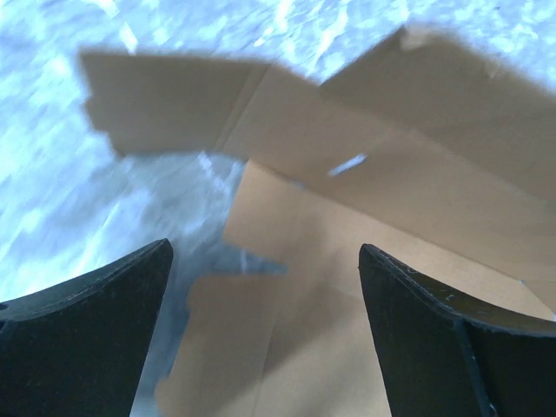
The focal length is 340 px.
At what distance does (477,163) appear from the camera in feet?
0.366

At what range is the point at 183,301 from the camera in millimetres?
161

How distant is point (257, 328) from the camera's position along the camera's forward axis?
17.1 cm

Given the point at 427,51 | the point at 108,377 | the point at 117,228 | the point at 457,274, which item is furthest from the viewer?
the point at 457,274

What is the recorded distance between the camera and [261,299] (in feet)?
0.573

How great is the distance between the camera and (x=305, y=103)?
11.5cm

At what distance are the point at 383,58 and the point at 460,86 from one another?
0.019m

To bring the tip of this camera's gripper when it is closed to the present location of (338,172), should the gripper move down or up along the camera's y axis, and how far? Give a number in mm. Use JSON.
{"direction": "up", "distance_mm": 36}

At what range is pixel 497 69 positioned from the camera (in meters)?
0.070

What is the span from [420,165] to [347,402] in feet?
0.433

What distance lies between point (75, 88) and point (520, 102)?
0.587ft

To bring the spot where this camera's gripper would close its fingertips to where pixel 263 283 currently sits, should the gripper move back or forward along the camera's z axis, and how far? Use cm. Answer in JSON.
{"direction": "forward", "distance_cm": 2.7}

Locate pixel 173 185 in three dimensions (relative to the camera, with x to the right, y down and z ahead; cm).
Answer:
(-5.2, -1.3, 17.0)

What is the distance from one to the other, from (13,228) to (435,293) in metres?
0.164

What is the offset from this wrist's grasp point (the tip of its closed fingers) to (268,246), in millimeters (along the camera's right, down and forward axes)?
(1, 1, 32)

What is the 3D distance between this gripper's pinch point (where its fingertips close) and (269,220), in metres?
0.038

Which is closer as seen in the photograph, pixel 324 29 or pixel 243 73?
pixel 243 73

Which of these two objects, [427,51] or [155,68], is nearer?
[427,51]

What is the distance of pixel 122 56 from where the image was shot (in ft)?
0.310

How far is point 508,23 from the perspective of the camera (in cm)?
30.3

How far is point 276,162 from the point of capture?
176mm

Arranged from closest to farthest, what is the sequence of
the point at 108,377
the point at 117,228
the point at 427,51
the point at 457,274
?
the point at 427,51, the point at 108,377, the point at 117,228, the point at 457,274

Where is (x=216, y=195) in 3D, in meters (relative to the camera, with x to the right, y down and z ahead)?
(-0.031, -0.008, 0.177)

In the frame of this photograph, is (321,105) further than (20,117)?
No

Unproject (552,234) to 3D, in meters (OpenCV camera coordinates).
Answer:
(0.122, 0.010, 0.149)

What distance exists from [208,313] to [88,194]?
79 millimetres
